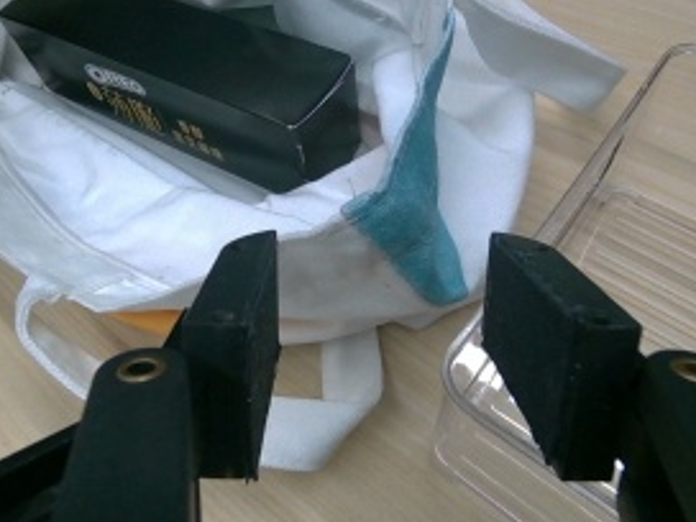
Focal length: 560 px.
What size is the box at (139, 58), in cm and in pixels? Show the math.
Real size ≈ 19.6 cm
Opposite edges: (3, 7), (360, 142)
Apparent size = √((360 - 3)² + (142 - 7)²) = 382 px
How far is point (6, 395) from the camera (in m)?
0.224
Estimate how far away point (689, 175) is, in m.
0.256
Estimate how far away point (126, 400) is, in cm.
6.3
